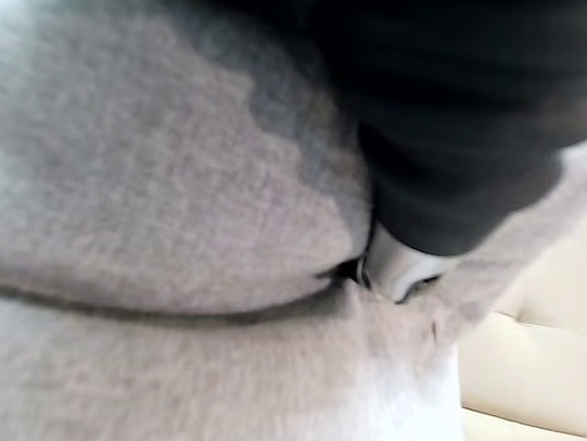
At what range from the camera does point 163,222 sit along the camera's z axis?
0.072 meters

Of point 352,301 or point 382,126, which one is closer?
point 382,126

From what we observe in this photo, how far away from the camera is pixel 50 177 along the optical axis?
6.6 cm

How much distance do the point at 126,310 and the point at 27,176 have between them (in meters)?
0.035

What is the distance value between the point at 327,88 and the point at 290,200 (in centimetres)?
2.5

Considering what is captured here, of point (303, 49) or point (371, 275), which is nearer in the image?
point (303, 49)

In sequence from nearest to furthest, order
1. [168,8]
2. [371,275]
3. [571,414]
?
[168,8], [371,275], [571,414]

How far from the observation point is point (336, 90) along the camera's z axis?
0.224 ft

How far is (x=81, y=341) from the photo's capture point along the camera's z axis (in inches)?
2.97

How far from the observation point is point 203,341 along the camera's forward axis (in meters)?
0.081

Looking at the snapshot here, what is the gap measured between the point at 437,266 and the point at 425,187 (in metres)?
0.025

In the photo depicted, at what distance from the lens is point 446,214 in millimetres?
65

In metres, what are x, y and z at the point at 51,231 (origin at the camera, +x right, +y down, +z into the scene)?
(-0.049, 0.002, 0.069)

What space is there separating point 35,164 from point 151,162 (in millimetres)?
21

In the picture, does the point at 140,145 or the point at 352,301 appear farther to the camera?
the point at 352,301

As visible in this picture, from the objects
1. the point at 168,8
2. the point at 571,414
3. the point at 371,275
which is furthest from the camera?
the point at 571,414

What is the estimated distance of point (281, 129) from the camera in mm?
70

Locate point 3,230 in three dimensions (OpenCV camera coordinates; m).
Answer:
(-0.057, 0.002, 0.067)

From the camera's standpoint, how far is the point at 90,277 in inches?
2.89

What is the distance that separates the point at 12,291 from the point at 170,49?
0.063 metres

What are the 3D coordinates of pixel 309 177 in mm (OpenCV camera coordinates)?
(4, -10, 74)

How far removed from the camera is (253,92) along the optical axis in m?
0.067

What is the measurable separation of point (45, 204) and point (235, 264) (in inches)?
1.56
